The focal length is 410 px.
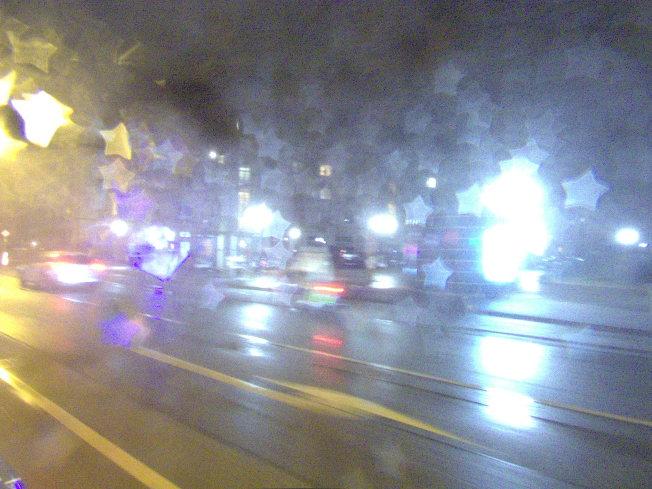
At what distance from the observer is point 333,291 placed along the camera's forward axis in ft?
32.4

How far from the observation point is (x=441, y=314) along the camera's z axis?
11.3 m

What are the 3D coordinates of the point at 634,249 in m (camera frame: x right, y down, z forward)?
(16.61, 0.27, 22.99)

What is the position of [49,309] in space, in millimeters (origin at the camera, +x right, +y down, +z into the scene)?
(-7997, 1830, 11330)

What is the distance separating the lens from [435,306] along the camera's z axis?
12721 mm

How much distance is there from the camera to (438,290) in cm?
1434

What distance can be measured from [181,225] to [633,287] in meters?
39.2

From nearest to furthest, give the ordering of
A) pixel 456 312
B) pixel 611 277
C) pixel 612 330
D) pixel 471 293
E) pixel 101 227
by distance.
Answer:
pixel 612 330 < pixel 456 312 < pixel 471 293 < pixel 611 277 < pixel 101 227

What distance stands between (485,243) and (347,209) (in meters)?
41.0

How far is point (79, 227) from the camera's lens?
4680 cm

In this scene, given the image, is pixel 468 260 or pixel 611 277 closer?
pixel 468 260

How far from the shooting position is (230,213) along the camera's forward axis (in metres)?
46.5

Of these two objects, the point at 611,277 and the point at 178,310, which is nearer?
the point at 178,310

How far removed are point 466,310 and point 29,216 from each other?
72.0 meters

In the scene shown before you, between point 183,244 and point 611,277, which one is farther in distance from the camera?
point 183,244

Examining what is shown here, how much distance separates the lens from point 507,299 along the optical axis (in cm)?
1324

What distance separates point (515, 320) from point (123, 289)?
57.0 ft

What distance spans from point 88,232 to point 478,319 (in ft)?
161

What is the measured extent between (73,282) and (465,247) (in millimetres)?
13722

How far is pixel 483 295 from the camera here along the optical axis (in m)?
13.7

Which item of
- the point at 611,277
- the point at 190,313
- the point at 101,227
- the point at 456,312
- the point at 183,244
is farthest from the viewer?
the point at 101,227

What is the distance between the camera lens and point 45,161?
58.2 meters

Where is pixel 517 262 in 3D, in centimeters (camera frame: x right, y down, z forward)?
(721, 67, 1583)
